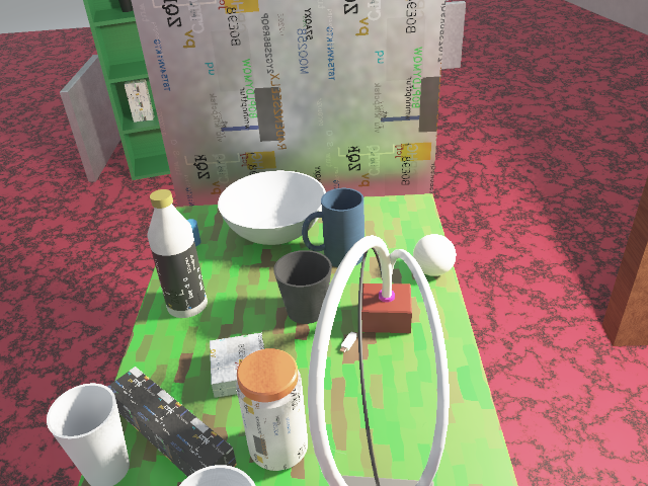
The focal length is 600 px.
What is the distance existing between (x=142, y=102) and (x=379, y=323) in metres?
2.12

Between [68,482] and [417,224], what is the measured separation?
3.708 ft

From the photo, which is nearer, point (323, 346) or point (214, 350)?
point (323, 346)

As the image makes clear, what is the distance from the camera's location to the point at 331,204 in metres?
1.00

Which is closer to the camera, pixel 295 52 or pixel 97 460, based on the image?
pixel 97 460

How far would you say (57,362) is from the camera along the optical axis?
1851 millimetres

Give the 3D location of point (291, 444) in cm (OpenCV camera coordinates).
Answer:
(-3.7, 22.9, 68.1)

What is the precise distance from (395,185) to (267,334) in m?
0.48

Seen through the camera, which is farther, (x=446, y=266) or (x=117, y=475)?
(x=446, y=266)

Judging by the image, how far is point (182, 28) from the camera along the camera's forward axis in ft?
3.40

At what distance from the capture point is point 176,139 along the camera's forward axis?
45.67 inches

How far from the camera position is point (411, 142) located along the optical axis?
3.842ft

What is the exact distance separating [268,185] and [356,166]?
0.18 m

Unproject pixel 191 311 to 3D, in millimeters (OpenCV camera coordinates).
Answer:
(-205, 106, 923)

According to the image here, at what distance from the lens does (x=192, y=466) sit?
67.3 centimetres

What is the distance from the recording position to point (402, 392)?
79.3 centimetres

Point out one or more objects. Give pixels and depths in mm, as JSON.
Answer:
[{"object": "mug", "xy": [338, 224], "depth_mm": 956}, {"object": "jar", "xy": [272, 408], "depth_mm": 634}, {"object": "cup", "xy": [96, 446], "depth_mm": 641}, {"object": "bottle", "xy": [175, 257], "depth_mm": 858}]

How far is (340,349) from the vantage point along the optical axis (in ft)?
2.79
